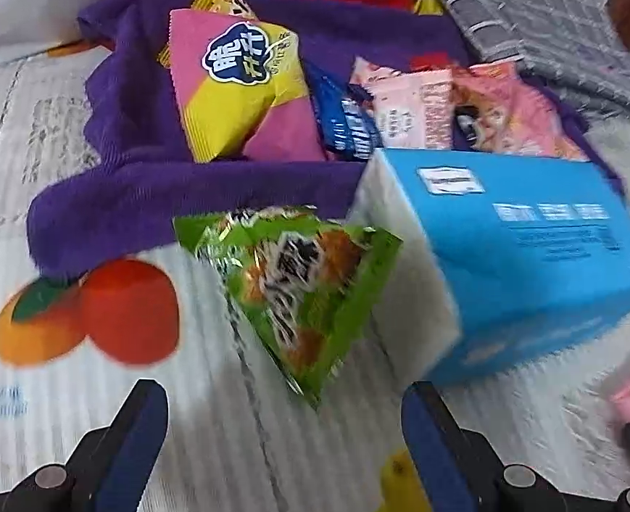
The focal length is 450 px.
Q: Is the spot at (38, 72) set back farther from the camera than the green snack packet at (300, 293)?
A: yep
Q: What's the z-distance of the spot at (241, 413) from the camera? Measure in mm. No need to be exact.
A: About 160 millimetres from the camera.
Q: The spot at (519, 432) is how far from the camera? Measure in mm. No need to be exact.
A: 180 millimetres.
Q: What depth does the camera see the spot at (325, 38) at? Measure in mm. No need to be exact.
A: Looks like 334 millimetres.
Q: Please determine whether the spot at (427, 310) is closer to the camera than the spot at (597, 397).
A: yep
